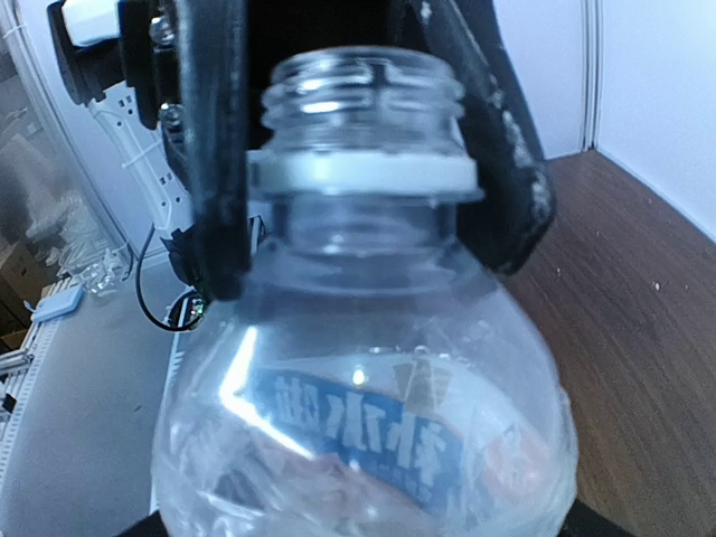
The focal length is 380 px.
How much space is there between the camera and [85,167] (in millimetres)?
549

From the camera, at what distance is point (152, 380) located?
0.446m

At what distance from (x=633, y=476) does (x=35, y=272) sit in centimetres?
318.3

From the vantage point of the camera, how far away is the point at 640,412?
288 millimetres

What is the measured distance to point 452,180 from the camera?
47 millimetres

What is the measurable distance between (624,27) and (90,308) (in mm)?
1142

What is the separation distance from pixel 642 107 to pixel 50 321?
4.063 feet

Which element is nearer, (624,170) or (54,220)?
(624,170)

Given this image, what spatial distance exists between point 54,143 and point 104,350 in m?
0.380

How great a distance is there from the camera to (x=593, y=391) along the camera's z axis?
0.322 metres

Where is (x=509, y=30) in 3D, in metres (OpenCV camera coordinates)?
(0.262, -0.421, 0.555)

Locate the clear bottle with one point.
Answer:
(364, 392)

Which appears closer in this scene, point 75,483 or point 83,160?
point 75,483

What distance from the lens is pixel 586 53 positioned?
587mm

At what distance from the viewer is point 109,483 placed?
13.06 inches

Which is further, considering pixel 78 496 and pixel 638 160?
pixel 638 160

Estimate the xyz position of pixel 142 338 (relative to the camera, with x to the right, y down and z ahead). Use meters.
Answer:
(-0.342, 0.112, 0.513)

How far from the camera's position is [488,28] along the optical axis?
5.2cm
